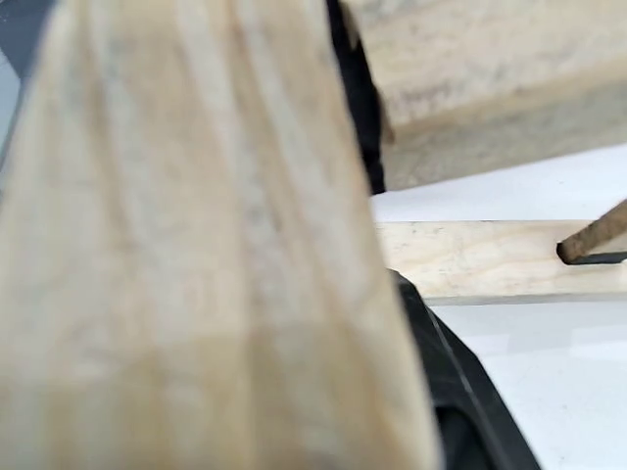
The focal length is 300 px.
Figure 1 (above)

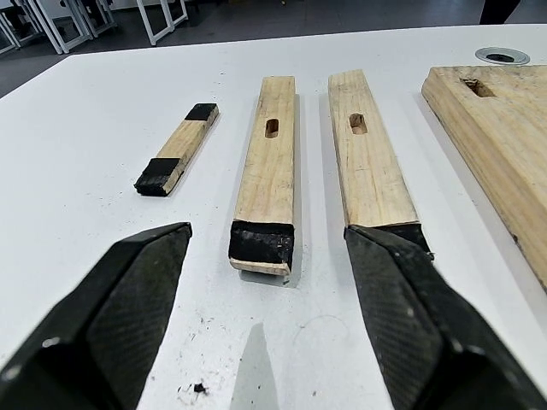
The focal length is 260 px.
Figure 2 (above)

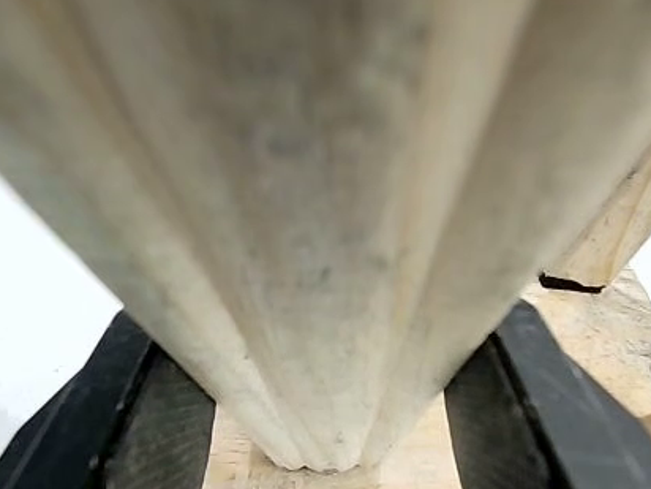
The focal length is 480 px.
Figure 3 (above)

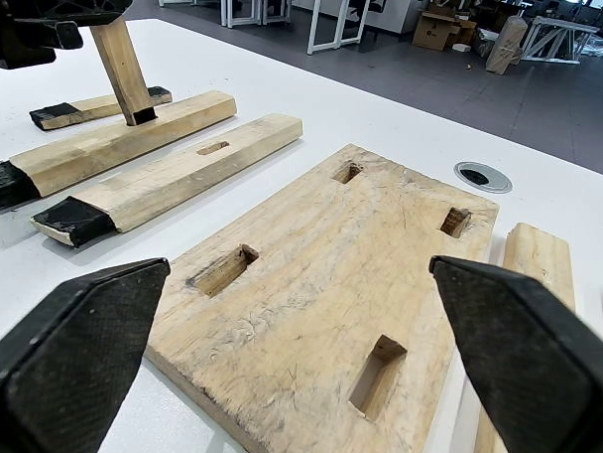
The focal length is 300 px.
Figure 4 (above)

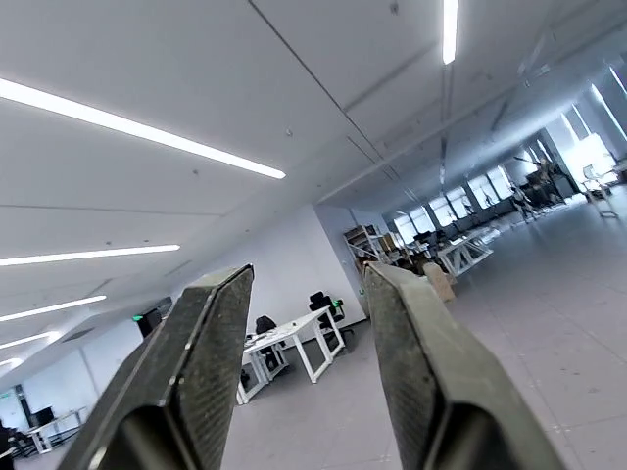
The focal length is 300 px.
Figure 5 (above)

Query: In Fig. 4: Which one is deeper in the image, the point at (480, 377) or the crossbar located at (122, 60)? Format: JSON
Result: {"answer": "crossbar located at (122, 60)"}
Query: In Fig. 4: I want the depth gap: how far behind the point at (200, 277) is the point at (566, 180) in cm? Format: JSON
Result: {"answer_cm": 18.9}
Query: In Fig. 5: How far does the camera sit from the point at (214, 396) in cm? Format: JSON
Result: {"answer_cm": 6.8}
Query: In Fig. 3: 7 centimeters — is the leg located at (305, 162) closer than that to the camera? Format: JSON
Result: {"answer": true}
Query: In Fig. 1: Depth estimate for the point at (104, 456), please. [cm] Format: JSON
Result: {"answer_cm": 8.0}
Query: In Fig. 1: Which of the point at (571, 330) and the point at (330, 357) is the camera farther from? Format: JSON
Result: {"answer": "point at (571, 330)"}
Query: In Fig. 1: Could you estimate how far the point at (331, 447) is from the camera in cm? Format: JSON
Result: {"answer_cm": 8.0}
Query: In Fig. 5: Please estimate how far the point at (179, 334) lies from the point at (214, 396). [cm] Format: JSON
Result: {"answer_cm": 1.7}
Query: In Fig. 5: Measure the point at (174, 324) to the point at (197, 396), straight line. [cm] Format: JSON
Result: {"answer_cm": 1.6}
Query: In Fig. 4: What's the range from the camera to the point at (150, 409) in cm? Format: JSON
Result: {"answer_cm": 12.4}
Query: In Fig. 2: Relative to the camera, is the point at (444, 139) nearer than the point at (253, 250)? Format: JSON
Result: {"answer": false}
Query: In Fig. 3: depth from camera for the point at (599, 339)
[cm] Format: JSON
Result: {"answer_cm": 17.9}
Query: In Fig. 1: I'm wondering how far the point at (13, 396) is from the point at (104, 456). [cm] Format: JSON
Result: {"answer_cm": 4.0}
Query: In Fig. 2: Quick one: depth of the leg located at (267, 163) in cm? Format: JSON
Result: {"answer_cm": 18.2}
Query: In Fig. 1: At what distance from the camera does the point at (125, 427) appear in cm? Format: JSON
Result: {"answer_cm": 8.4}
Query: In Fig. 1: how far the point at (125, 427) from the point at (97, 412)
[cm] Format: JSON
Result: {"answer_cm": 1.0}
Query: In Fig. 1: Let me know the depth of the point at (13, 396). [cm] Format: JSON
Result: {"answer_cm": 9.1}
